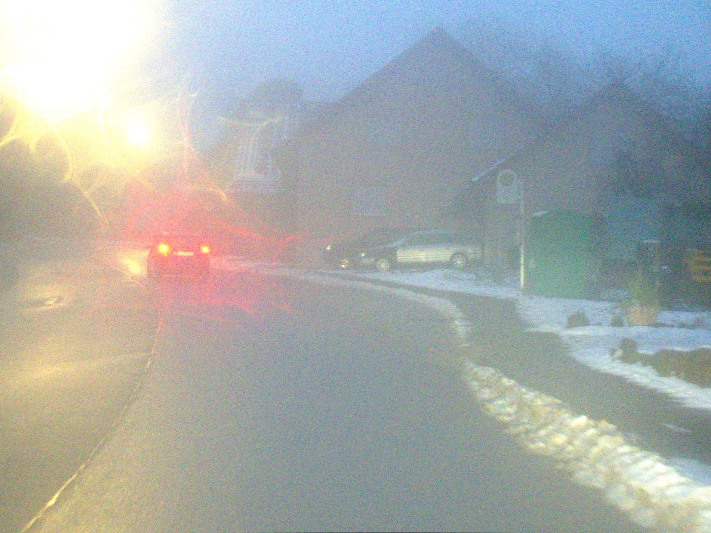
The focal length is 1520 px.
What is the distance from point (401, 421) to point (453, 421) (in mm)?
463

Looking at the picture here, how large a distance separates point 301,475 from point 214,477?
0.57 meters

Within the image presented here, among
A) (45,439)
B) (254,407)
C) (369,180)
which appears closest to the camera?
(45,439)

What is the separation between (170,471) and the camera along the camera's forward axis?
10.2 meters

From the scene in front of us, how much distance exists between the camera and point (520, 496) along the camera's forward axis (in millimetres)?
9255

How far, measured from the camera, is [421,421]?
13163 millimetres

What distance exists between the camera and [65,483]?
9.59 meters

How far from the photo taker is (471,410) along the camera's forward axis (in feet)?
45.3

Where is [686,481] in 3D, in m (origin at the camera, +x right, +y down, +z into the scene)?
(1.90, 1.23, 8.73)

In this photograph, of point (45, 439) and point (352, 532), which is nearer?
point (352, 532)

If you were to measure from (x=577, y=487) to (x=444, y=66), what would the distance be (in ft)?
167

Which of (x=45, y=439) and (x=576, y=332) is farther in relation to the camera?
(x=576, y=332)

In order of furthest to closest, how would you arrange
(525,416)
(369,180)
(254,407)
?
(369,180), (254,407), (525,416)

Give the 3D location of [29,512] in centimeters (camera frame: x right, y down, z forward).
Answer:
(-184, 138, 860)

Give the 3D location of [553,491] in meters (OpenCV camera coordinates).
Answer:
(1.22, 1.38, 9.36)

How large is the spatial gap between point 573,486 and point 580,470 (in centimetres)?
68

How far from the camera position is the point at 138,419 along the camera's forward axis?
43.0 ft

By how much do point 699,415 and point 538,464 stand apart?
10.3 feet

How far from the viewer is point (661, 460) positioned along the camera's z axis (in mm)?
9505

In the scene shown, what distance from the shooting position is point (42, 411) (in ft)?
45.2

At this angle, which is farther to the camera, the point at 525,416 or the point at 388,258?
the point at 388,258

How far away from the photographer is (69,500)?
8.90m

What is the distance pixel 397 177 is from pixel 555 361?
137 ft
